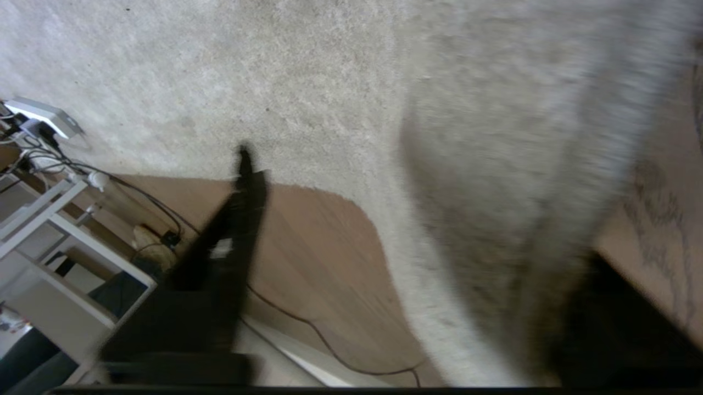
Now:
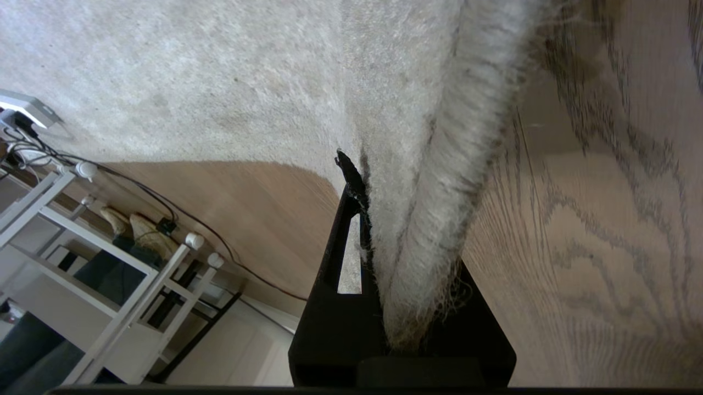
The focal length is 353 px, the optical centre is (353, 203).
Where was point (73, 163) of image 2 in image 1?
[86, 173]
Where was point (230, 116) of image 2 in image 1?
[256, 141]
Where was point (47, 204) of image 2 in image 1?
[57, 211]
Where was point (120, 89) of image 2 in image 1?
[149, 108]
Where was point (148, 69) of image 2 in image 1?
[181, 93]
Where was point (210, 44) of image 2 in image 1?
[247, 76]
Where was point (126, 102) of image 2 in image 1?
[152, 121]
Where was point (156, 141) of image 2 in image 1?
[176, 158]
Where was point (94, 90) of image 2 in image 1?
[123, 107]
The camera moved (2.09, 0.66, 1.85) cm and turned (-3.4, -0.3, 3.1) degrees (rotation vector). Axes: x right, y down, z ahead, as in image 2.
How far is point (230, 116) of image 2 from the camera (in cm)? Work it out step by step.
In image 1: (256, 141)
Lens distortion: small
With the camera's turn undone = (256, 141) rotated by (3.4, 0.3, -3.1) degrees = (253, 125)
Disparity in x = 253 - 230 = 23 px
Pixels from centre = 253 - 353 = -100 px
Depth = (focal length * move right - pixels from centre * move ahead) / disparity = (353 * 2.09 - (-100) * 1.85) / 23 = (737.77 - (-185)) / 23 = 922.77 / 23 = 40.1 cm
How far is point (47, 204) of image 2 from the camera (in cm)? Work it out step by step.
In image 1: (57, 211)
Lens distortion: too large to triangulate
Depth: about 94.5 cm
